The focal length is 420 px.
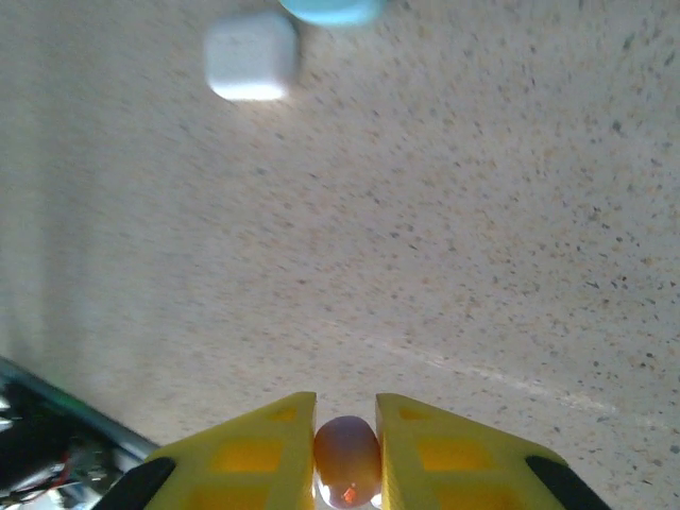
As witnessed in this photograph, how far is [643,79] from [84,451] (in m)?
0.54

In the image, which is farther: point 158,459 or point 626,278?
point 626,278

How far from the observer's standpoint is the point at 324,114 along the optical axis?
23.4 centimetres

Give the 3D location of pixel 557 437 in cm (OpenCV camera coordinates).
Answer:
(10.8, 8.9, 20.6)

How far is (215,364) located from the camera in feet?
1.05

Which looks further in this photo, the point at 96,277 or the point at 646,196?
the point at 96,277

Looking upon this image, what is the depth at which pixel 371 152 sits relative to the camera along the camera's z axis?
0.23m

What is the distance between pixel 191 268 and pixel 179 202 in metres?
0.05

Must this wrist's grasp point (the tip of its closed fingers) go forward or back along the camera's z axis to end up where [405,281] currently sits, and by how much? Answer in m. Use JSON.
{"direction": "forward", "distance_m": 0.137}

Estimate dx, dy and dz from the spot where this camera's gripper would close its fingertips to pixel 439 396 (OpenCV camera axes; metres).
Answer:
(0.054, 0.043, 0.140)

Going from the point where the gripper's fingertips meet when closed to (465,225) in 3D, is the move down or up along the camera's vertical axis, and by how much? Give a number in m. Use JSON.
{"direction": "up", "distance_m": 0.051}

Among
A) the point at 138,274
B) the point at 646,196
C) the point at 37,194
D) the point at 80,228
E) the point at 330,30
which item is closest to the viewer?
the point at 646,196

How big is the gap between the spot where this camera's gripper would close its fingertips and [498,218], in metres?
0.14

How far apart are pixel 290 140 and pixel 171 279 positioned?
0.510 feet

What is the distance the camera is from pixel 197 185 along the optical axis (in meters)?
0.29

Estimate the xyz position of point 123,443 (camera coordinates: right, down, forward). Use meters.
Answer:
(-0.216, 0.183, 0.409)

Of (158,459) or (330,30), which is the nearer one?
(158,459)

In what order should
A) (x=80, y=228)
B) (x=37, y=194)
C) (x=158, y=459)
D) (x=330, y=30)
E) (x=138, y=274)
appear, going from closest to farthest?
(x=158, y=459), (x=330, y=30), (x=138, y=274), (x=80, y=228), (x=37, y=194)

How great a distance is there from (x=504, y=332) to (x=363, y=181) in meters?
0.11

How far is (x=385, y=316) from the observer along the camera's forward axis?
0.788 feet

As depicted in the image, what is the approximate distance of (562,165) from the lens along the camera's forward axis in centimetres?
18.3

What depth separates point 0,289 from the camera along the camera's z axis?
477 mm

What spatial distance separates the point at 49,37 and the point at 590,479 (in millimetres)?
489

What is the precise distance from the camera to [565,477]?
0.06 metres

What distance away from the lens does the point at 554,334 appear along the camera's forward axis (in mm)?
198

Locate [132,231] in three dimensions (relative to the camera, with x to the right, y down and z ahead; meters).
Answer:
(-0.171, -0.023, 0.338)

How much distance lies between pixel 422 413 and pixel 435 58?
0.583ft
